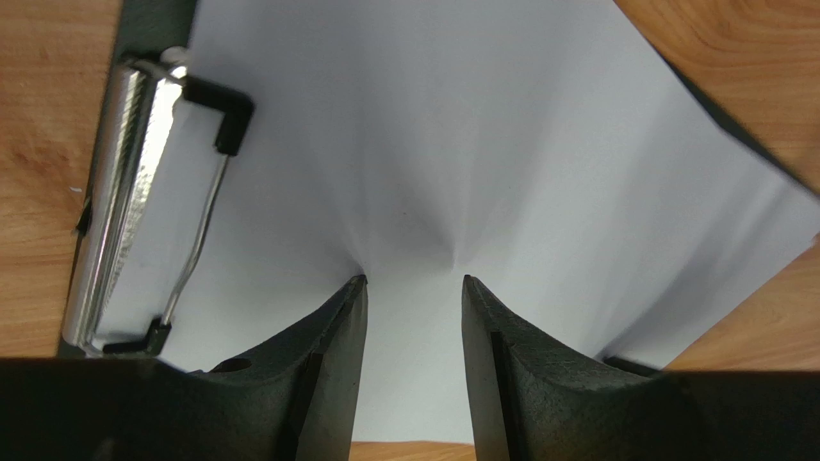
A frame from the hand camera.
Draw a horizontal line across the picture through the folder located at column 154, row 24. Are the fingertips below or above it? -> below
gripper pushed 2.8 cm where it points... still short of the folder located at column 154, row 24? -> no
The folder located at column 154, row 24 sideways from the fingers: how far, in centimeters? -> 6 cm left
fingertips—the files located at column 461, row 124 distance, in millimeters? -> 59 mm
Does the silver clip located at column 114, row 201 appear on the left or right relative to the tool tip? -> left
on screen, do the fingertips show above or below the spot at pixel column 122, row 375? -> above
